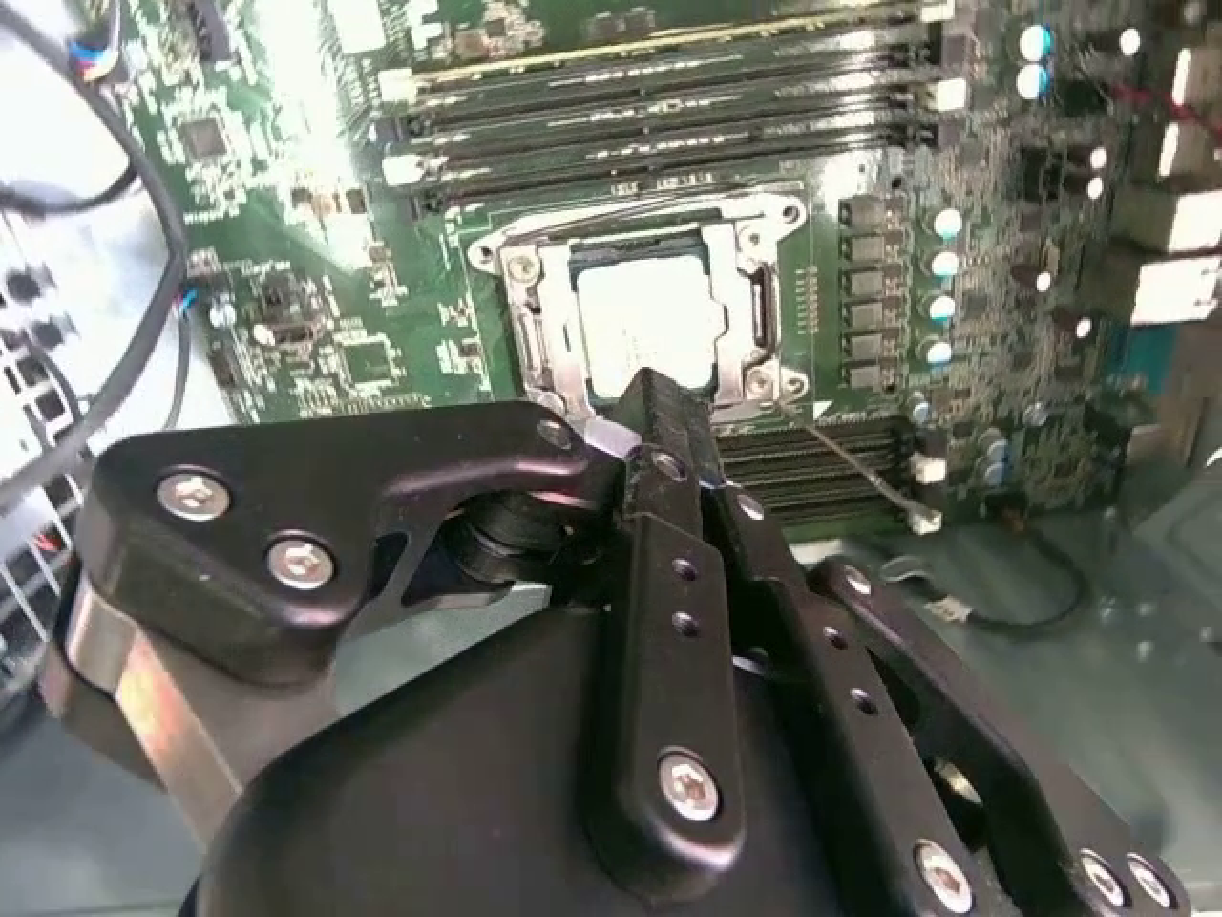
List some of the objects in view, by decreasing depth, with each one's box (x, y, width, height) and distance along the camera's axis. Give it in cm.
black cable: [25, 334, 59, 90]; 27.2 cm
black cable: [964, 516, 128, 122]; 26.2 cm
green motherboard: [120, 0, 1024, 529]; 22.8 cm

